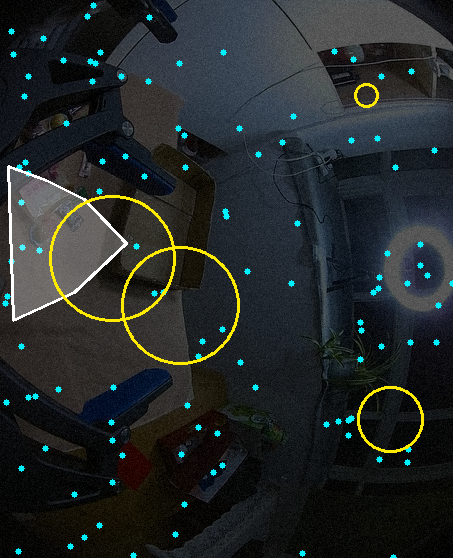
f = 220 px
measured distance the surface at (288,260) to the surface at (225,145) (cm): 53.9
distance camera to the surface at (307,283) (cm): 67.0
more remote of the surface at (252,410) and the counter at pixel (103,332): surface at (252,410)
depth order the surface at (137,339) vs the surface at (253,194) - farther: surface at (253,194)
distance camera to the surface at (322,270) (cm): 64.4
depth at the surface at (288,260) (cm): 70.8
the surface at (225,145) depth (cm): 76.5
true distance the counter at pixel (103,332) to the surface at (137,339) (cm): 6.7
